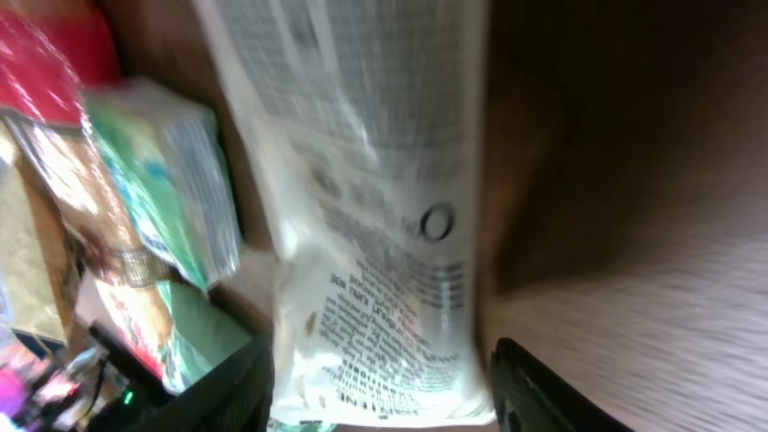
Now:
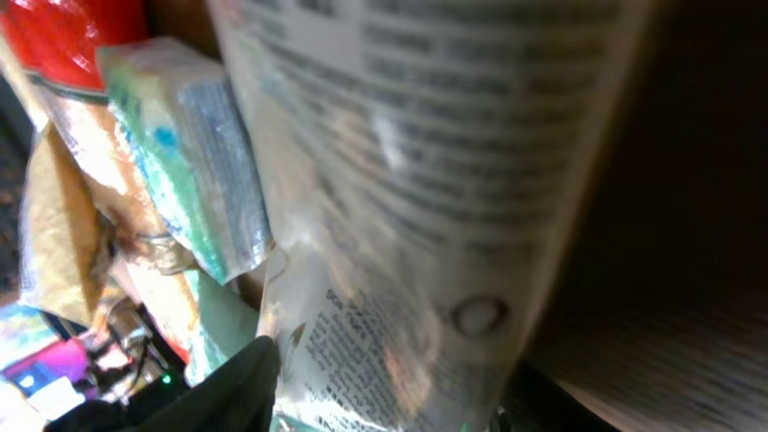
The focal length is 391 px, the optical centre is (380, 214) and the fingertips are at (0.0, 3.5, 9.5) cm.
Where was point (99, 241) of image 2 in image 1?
[69, 260]
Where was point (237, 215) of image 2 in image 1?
[214, 228]
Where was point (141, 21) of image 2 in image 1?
[115, 62]
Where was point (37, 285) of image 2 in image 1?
[9, 306]
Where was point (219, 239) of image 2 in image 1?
[199, 250]
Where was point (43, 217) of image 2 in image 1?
[14, 240]
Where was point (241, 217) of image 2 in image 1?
[218, 230]
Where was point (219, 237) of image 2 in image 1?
[199, 247]
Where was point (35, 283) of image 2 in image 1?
[6, 305]
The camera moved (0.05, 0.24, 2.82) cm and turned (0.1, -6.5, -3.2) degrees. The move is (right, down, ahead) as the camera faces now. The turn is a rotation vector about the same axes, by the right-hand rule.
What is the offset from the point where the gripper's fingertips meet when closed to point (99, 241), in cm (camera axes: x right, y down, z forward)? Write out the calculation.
Match in image 1: (69, 260)
Lens distortion: small
With the camera's turn undone = (69, 260) rotated by (-0.1, 6.5, 3.2) degrees = (134, 242)
Parallax in x = 134 - 99 = 35 px
Pixels from centre = 134 - 380 = -246 px
Depth = (focal length * move right - pixels from centre * move ahead) / parallax = (391 * 0.05 - (-246) * 2.82) / 35 = (19.55 - (-693.72)) / 35 = 713.27 / 35 = 20.4 cm
Right of the camera ≈ -14.9 cm
Down from the camera ≈ 1.4 cm
Offset = (right, down, depth) - fingertips = (-14.9, 1.4, 20.4) - (0.0, 3.5, 9.5) = (-14.9, -2.1, 10.9) cm
Between the fingers? no
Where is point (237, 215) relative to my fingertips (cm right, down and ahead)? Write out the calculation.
Match in image 1: (214, 228)
Lens distortion: small
With the camera's turn undone = (214, 228) rotated by (-0.1, 6.5, 3.2) degrees = (264, 220)
Parallax in x = 264 - 237 = 27 px
Pixels from centre = 264 - 380 = -116 px
Depth = (focal length * move right - pixels from centre * move ahead) / parallax = (391 * 0.05 - (-116) * 2.82) / 27 = (19.55 - (-327.12)) / 27 = 346.67 / 27 = 12.8 cm
Right of the camera = (x - centre x) * depth / focal length = (237 - 380) * 12.8 / 391 = -4.7 cm
Down from the camera = (y - centre y) * depth / focal length = (215 - 214) * 12.8 / 391 = 0.0 cm
Offset = (right, down, depth) - fingertips = (-4.7, 0.0, 12.8) - (0.0, 3.5, 9.5) = (-4.7, -3.5, 3.3) cm
Between the fingers? no
